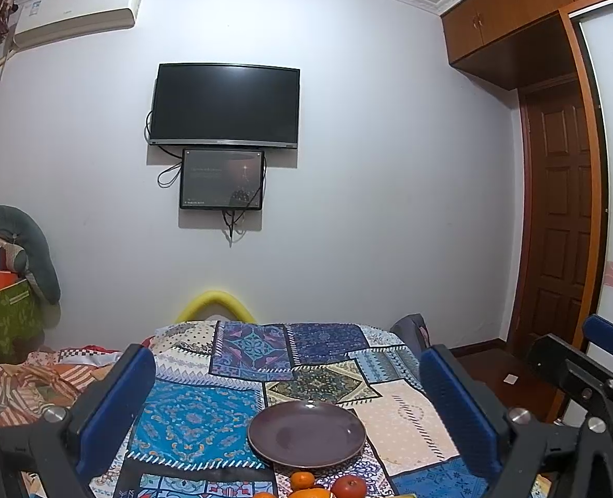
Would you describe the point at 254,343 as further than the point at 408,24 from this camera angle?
No

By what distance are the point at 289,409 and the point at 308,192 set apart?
1231 mm

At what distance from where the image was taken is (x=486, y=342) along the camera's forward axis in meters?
2.104

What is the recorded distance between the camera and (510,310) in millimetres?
2055

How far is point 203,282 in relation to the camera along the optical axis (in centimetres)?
153.6

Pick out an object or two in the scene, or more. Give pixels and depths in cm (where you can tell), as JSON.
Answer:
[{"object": "red apple", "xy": [348, 487], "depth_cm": 32.3}, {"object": "patchwork cloth", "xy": [194, 419], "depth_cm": 48.3}, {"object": "green bin", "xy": [2, 315]}, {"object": "empty purple plate", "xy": [307, 433], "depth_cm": 48.4}, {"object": "TV", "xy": [225, 106], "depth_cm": 140.3}]

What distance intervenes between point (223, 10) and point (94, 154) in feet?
3.485

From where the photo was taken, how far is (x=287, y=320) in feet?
5.481

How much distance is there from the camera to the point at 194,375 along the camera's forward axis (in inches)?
25.29

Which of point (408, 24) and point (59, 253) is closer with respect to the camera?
point (59, 253)

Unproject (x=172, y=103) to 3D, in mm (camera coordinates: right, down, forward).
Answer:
(-638, -710, 1334)

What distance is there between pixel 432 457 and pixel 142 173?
5.213 ft

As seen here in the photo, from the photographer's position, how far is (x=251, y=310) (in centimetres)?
161.6

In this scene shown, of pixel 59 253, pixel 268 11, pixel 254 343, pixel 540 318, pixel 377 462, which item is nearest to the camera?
pixel 377 462

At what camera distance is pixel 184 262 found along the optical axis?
1501mm

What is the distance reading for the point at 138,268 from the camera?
1441 millimetres

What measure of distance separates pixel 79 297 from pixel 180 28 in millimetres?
1558

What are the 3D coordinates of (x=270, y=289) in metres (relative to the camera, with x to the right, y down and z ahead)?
(-0.183, 0.206, 1.629)
